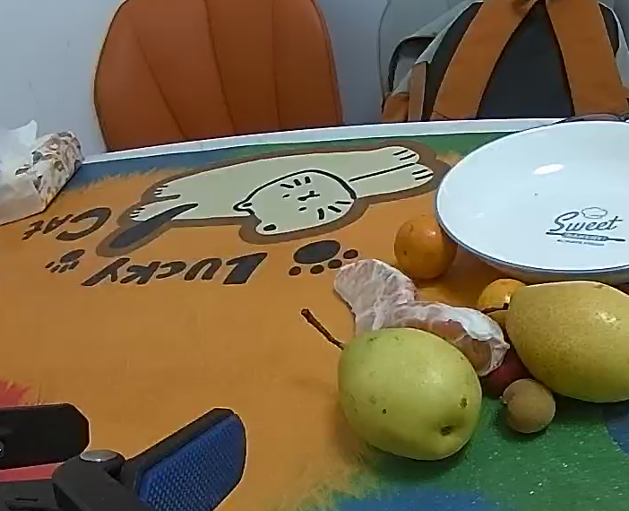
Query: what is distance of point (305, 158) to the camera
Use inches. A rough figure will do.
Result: 27
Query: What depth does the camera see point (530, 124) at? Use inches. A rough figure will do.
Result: 24
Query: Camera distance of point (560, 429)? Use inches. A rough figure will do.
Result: 12
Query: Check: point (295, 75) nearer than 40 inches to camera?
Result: No
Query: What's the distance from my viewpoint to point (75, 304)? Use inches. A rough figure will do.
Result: 22
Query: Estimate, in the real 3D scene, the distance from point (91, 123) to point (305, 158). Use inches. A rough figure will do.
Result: 29
